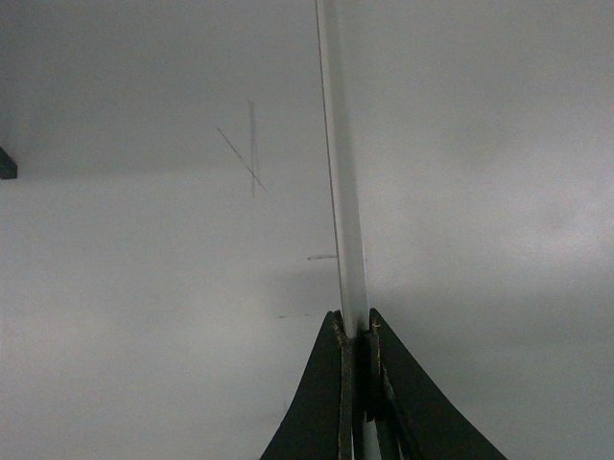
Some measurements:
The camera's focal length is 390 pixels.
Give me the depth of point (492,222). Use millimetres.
112 millimetres or so.
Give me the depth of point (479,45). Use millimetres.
120 millimetres or so.
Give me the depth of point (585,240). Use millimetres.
112 millimetres or so.
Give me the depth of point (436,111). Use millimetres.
116 millimetres or so.
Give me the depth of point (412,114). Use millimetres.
116 millimetres or so.
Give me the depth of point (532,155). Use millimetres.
115 millimetres or so.
